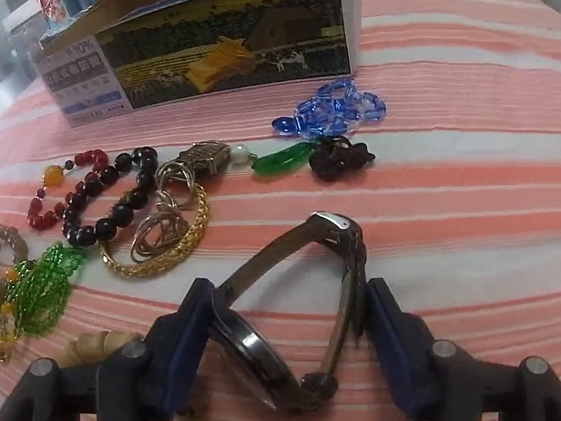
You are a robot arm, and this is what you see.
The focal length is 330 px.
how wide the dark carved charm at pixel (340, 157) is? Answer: 30 millimeters
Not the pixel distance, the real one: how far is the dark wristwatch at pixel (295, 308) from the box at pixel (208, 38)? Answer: 186 millimeters
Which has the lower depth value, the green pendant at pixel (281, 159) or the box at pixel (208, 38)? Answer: The green pendant
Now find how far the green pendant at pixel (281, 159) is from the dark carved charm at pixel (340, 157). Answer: 32 millimeters
